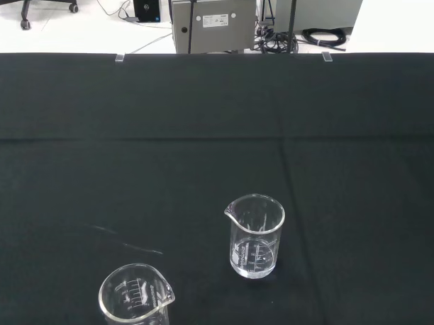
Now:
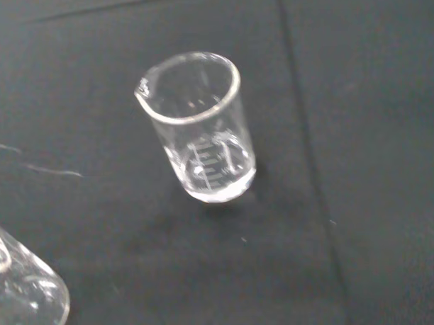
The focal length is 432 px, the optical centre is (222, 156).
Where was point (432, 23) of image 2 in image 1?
[374, 187]
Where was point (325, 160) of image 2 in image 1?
[316, 261]
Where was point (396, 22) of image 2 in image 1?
[353, 182]
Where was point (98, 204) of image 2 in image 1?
[178, 271]
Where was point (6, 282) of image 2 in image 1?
[157, 308]
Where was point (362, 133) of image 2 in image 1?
[336, 248]
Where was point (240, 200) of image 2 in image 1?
[267, 278]
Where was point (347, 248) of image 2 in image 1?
[331, 313]
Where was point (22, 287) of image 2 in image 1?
[159, 314]
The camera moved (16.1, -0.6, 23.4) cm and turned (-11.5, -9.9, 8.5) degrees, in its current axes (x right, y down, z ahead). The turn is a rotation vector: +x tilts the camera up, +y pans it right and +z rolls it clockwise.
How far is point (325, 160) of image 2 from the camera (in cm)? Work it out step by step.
Same point in image 1: (316, 261)
Lens distortion: small
Corrected for the turn = (316, 261) rotated by (11.5, 9.9, -8.5) degrees = (403, 155)
Disparity in x = 403 - 325 = 78 px
Pixels from centre = 403 - 222 = 181 px
Depth = (focal length * move right - pixels from centre * move ahead) / disparity = (432 * 16.1 - 181 * 23.4) / 78 = (6955.2 - 4235.4) / 78 = 2719.8 / 78 = 34.9 cm
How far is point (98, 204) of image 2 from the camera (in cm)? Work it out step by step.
Same point in image 1: (178, 271)
Lens distortion: small
Corrected for the turn = (178, 271) rotated by (11.5, 9.9, -8.5) degrees = (264, 181)
Disparity in x = 264 - 98 = 166 px
Pixels from centre = 264 - 222 = 42 px
Depth = (focal length * move right - pixels from centre * move ahead) / disparity = (432 * 16.1 - 42 * 23.4) / 166 = (6955.2 - 982.8) / 166 = 5972.4 / 166 = 36.0 cm
